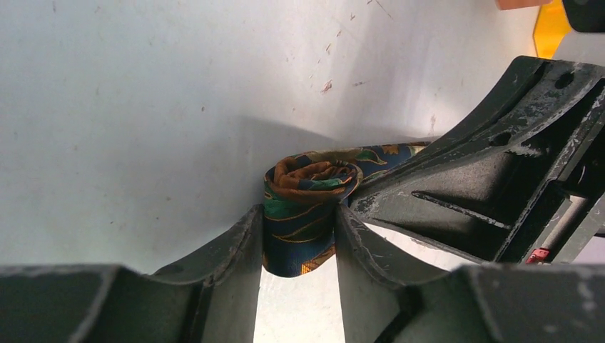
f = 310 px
the small coil at (307,182) left-right offset: 0.004 m to the right.
the small coil at (307,182) camera distance: 0.131 m.
